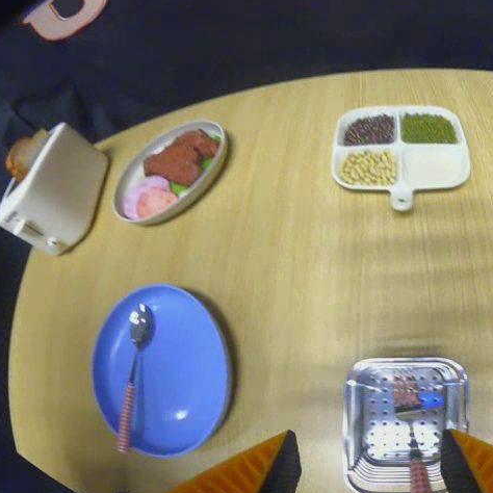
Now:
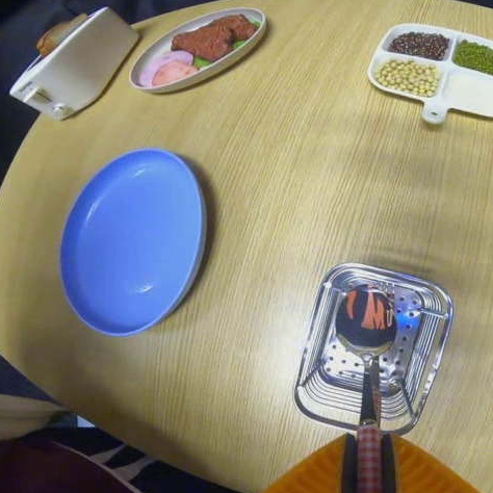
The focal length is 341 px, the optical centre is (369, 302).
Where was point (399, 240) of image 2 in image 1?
[405, 327]
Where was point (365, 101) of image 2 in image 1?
[338, 203]
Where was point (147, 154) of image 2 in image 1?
[154, 290]
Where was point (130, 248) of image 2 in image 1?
[162, 376]
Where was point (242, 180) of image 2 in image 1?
[250, 300]
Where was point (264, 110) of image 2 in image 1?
[249, 231]
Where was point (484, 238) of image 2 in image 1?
[480, 302]
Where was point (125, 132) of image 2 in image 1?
[125, 267]
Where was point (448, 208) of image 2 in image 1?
[440, 284]
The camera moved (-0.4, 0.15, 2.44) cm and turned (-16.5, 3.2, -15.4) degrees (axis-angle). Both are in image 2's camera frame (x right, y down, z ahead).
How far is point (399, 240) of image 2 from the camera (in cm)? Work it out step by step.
Same point in image 1: (405, 327)
Lens distortion: too large to triangulate
Depth ≈ 27.9 cm
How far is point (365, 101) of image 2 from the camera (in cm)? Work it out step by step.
Same point in image 1: (338, 203)
Lens distortion: too large to triangulate
Depth ≈ 28.6 cm
